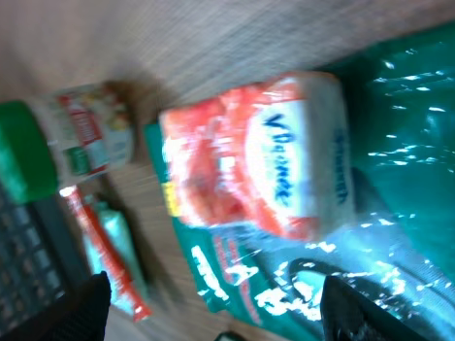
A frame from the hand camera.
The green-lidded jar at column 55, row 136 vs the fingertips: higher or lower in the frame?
higher
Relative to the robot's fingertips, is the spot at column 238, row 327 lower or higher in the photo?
lower
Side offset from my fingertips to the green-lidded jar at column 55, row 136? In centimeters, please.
left 10.2
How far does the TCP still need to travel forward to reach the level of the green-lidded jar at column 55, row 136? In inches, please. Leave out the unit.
4.7
